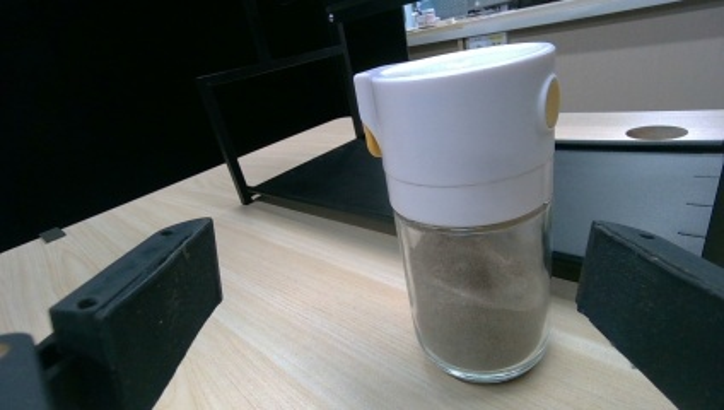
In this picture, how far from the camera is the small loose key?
This photo doesn't show any small loose key.
